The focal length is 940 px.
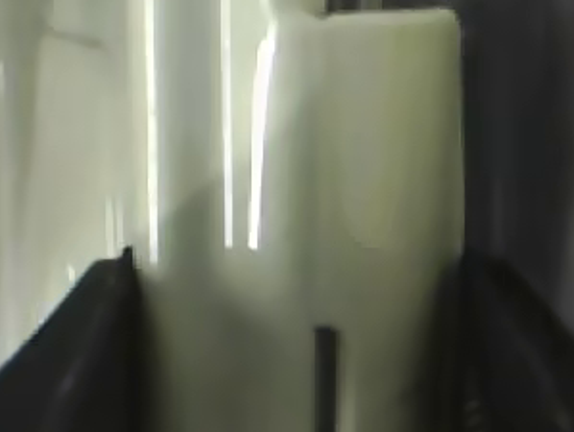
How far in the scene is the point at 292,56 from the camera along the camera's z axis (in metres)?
0.095

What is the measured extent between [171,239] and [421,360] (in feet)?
0.101

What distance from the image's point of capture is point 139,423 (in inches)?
4.31

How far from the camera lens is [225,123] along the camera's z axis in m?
0.100

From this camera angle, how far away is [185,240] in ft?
0.348

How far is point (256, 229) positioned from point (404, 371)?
0.022m

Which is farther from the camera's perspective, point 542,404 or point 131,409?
point 131,409

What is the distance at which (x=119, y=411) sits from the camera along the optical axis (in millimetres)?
100

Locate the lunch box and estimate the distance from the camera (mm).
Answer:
(206, 187), 103 mm

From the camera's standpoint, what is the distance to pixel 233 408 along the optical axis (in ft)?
0.354

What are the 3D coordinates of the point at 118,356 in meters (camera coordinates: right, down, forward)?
(-0.017, 0.014, 0.098)

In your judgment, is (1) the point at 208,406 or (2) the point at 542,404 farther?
(1) the point at 208,406

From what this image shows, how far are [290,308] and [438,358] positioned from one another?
0.019 metres

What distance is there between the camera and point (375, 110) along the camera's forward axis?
0.098m

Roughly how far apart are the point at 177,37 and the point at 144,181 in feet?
0.058

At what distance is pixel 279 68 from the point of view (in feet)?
0.314

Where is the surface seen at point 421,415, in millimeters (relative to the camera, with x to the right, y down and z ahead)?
(15, 22, 108)
